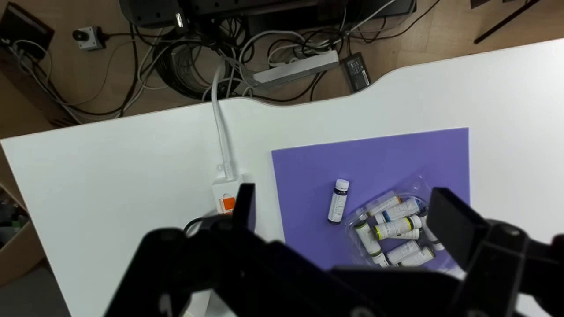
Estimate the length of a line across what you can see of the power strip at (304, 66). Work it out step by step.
Physical size ≈ 31.1 cm
Endpoints: (258, 81), (338, 57)
Size in the image = √((338 − 258)² + (81 − 57)²) = 84 px
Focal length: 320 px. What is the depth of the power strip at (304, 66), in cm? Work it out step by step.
Distance from the camera = focal length × physical size ÷ size in the image = 320 × 31.1 ÷ 84 = 118.5 cm
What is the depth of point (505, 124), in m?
0.517
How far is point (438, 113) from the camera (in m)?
0.524
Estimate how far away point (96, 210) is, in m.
0.633
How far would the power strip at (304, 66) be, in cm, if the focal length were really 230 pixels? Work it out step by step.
Distance from the camera = focal length × physical size ÷ size in the image = 230 × 31.1 ÷ 84 = 85.2 cm
